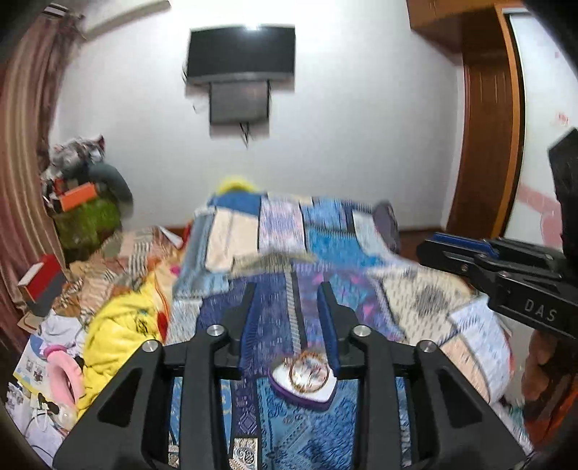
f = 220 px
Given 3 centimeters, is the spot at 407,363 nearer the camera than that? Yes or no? no
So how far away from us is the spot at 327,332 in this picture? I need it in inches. about 3.3 inches
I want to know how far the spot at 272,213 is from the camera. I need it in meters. about 0.883 meters
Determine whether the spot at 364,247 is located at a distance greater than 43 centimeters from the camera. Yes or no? yes
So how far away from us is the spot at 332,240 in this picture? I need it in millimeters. about 830 millimeters
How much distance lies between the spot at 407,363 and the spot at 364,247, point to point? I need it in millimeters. about 811 millimeters
